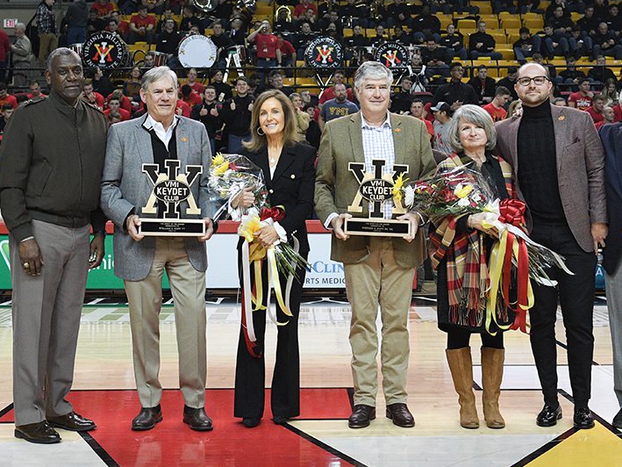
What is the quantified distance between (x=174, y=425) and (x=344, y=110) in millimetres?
7947

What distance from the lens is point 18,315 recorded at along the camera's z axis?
14.2 feet

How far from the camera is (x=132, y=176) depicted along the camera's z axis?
452 centimetres

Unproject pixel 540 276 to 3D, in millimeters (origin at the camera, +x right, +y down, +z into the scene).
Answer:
(1186, 224, 4557)

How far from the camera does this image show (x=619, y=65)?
1470 cm

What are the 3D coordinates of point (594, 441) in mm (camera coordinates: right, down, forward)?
(1398, 1024, 4359)

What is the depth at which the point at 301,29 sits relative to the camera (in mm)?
16234

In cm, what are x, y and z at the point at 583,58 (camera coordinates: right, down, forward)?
(513, -329, 1662)

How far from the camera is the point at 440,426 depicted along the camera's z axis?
462cm

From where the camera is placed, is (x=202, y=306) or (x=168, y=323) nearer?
(x=202, y=306)

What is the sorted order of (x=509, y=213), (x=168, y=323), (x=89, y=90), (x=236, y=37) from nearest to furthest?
(x=509, y=213), (x=168, y=323), (x=89, y=90), (x=236, y=37)

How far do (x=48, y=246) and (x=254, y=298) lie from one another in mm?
1083

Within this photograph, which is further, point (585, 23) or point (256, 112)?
point (585, 23)

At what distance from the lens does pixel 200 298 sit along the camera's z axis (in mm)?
4614

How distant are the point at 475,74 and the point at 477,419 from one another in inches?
479

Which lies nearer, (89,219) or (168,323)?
(89,219)

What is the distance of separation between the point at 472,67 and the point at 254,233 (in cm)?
1074

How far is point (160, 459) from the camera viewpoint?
4043 millimetres

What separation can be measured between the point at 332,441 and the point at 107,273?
594 cm

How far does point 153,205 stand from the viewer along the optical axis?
442cm

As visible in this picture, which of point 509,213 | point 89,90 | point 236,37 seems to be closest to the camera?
point 509,213

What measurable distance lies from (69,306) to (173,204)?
753 millimetres

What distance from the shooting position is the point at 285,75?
1560cm
